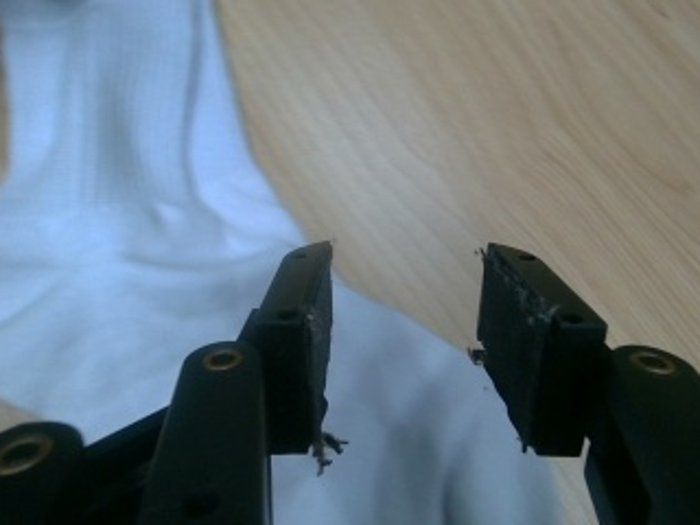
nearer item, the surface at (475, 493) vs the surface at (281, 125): The surface at (475, 493).
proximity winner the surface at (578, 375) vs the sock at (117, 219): The surface at (578, 375).
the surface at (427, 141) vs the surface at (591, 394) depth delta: 119 millimeters.
